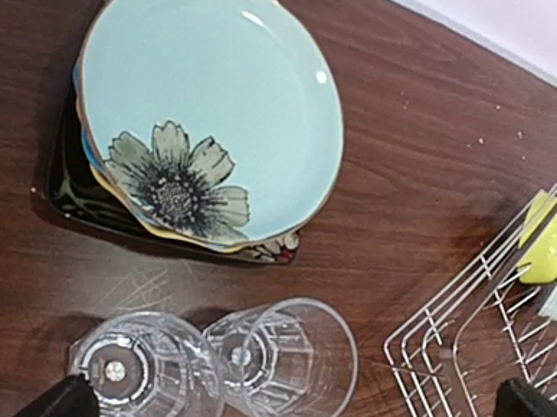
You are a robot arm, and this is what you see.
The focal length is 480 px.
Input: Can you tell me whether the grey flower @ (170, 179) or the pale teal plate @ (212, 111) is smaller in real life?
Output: The grey flower.
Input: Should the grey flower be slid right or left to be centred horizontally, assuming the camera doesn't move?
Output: Right.
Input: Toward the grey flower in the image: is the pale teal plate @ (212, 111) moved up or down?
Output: Down.
